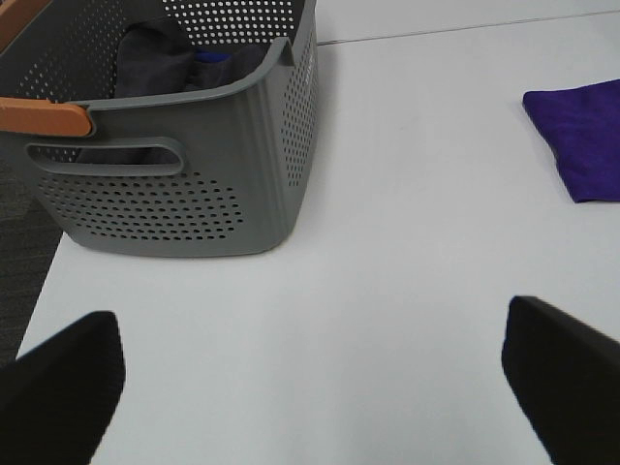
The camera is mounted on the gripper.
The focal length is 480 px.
What's the range from the camera to pixel (556, 167), in centimeters?
45.5 cm

Is the grey perforated basket near (195, 174) less than 18 cm from the camera? (Y/N)
N

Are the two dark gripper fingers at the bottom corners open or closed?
Open, spread wide apart

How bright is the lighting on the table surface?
Bright and fairly even

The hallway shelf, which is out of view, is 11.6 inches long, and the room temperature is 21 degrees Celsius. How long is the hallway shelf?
The hallway shelf is 11.6 inches long.

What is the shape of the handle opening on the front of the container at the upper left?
It is a wide, elongated slot with rounded ends.

